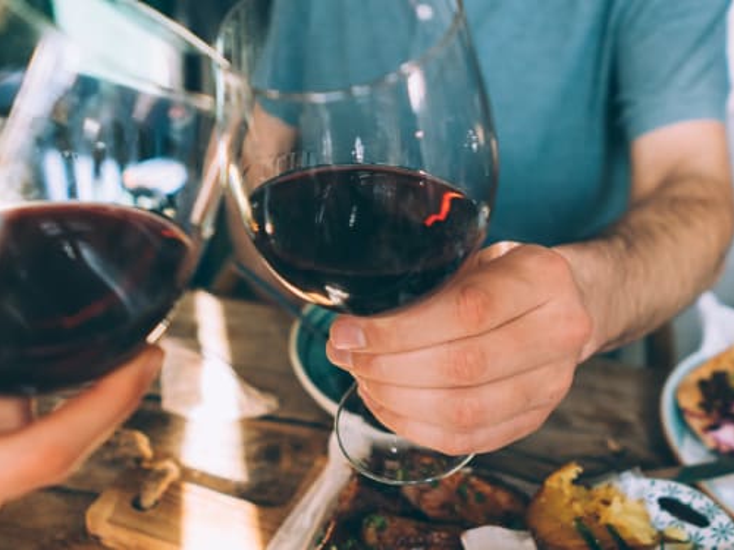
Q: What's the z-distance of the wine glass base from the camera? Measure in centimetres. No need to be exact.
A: 50 cm
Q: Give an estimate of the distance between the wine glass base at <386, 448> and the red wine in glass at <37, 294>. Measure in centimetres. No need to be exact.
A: 23 cm
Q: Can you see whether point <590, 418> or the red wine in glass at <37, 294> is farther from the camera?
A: point <590, 418>
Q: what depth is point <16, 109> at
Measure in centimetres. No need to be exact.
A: 33 cm
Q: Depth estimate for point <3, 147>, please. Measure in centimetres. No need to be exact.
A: 33 cm
